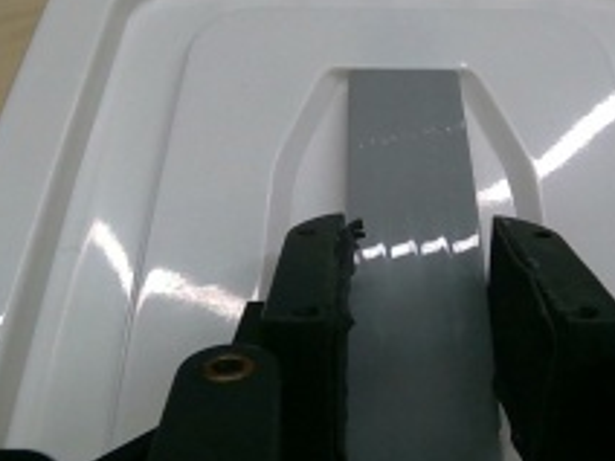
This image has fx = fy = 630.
1. Pixel column 442, row 387 — depth?
99 millimetres
2. Please report the distance between the lens and pixel column 543, row 56.
191 millimetres
3. what's the real distance pixel column 242, row 100 to pixel column 375, row 79
42 millimetres
4. Is pixel column 242, row 100 further away from the camera than pixel column 4, row 297? Yes or no?
Yes
5. Please tell me the depth of pixel column 256, row 218 as seen from the camera.
167 millimetres
6. Which has more distance from the camera: pixel column 30, row 13 or pixel column 375, row 79?
Pixel column 30, row 13
7. Estimate the distance that separates pixel column 442, row 387 and pixel column 30, row 13.
330 millimetres
